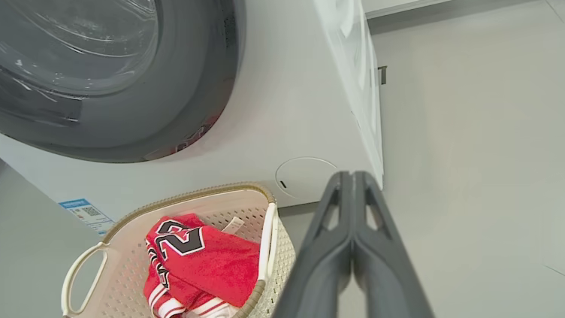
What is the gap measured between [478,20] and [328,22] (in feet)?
2.152

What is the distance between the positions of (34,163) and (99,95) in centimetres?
22.0

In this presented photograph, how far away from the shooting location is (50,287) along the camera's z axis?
76.3cm

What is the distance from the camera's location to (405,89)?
2.524 ft

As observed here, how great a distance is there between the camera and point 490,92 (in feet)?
2.176

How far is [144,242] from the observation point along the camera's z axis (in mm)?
603

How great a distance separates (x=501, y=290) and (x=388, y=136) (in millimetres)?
344

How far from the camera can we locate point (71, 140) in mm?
525

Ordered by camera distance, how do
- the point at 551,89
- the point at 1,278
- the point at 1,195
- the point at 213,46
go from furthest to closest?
1. the point at 1,195
2. the point at 1,278
3. the point at 551,89
4. the point at 213,46

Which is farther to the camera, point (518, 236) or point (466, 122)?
point (466, 122)

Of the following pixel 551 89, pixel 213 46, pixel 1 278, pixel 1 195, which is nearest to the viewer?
pixel 213 46

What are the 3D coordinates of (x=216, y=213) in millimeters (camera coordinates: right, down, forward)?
(-97, 82, 575)

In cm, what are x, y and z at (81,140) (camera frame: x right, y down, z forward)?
(-26.2, -2.4, 52.1)

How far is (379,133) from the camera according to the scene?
643mm

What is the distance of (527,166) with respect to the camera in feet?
1.699

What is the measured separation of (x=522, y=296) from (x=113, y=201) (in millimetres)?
640

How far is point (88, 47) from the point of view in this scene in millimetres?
511

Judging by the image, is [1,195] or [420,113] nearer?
[420,113]

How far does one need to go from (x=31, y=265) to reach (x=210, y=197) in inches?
20.73

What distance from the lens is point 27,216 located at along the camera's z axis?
0.984 meters

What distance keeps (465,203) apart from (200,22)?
16.95 inches

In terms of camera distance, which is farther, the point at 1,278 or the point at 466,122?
the point at 1,278

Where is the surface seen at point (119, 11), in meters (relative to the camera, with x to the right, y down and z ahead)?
(-0.193, -0.177, 0.463)
